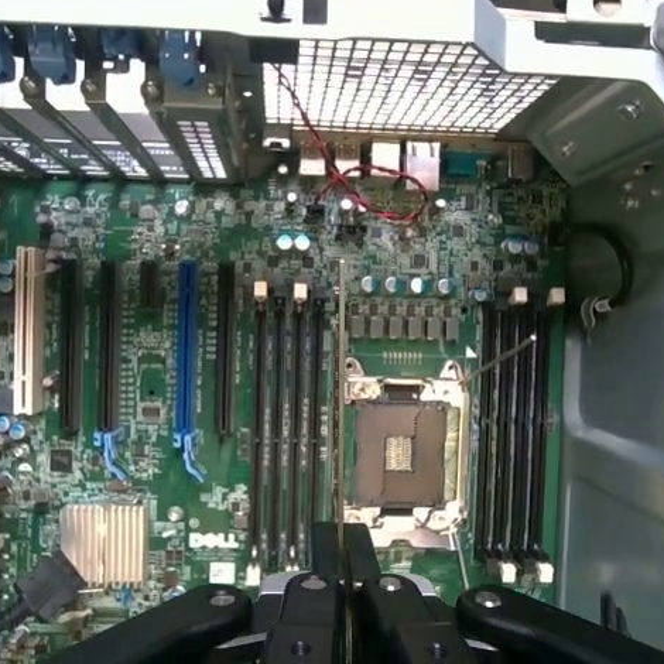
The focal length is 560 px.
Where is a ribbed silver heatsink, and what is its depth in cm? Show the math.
Pixel: (103, 540)
Opposite edges: (60, 543), (147, 543)
Apparent size = 147 - 60 = 87 px
Physical size: about 4.6 cm
Depth = focal length * physical size / apparent size = 560 * 4.6 / 87 = 29.6 cm
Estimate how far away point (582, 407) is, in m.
0.298
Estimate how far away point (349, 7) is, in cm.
15.0
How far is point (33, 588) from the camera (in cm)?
24.4
